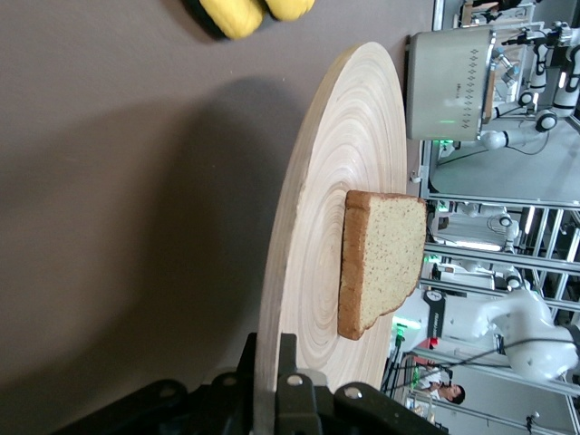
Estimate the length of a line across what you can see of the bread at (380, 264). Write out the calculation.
Real span ≈ 10.5 cm
Edges: (376, 319), (387, 194)
Apparent span = √((387 - 376)² + (319 - 194)²) = 125 px
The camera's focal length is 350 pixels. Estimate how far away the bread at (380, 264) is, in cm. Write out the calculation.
Distance from the camera = focal length × real span / apparent span = 350 × 10.5 / 125 = 29.4 cm
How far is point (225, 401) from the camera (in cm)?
10.5
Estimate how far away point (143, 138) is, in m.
0.159
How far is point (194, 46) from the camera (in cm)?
18.3
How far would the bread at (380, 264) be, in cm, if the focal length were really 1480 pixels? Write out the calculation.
Distance from the camera = focal length × real span / apparent span = 1480 × 10.5 / 125 = 124.3 cm
